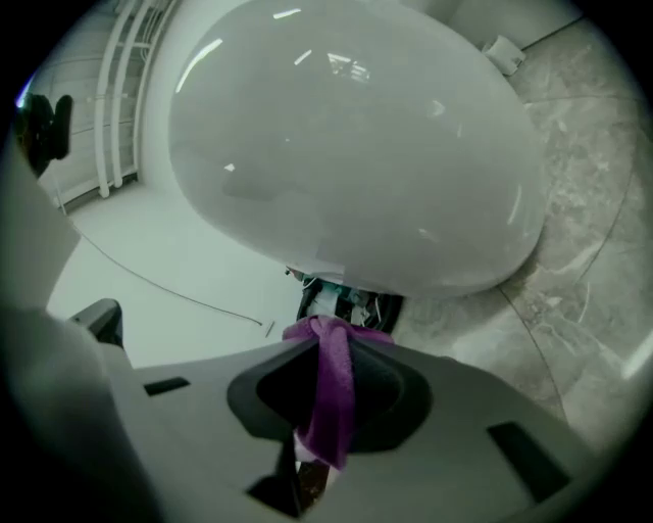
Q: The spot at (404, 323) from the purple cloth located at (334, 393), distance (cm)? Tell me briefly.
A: Approximately 35.9cm.
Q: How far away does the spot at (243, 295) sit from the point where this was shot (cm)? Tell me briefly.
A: Estimated at 67.6cm.
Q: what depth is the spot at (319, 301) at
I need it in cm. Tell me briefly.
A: It's roughly 68.0cm from the lens.
